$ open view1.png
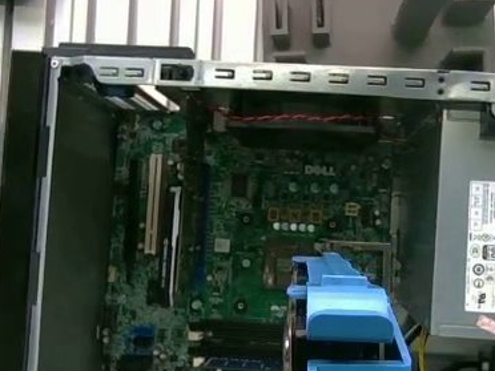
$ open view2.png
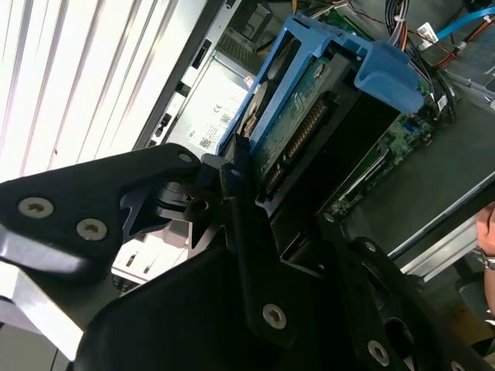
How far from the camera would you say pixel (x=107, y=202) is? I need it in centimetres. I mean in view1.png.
roughly 46.2 cm
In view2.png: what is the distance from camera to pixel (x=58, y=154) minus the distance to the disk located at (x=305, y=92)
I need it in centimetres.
roughly 39.4 cm
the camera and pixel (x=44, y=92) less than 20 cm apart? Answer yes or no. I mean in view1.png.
no
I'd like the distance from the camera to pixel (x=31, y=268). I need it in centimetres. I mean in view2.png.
roughly 6.3 cm
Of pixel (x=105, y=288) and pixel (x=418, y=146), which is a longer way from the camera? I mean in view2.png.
pixel (x=418, y=146)
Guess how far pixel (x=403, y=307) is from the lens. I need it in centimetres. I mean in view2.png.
roughly 9.6 cm
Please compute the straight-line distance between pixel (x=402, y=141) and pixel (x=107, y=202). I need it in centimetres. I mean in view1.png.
roughly 25.2 cm
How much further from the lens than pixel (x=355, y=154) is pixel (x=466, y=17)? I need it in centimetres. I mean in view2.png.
roughly 22.2 cm
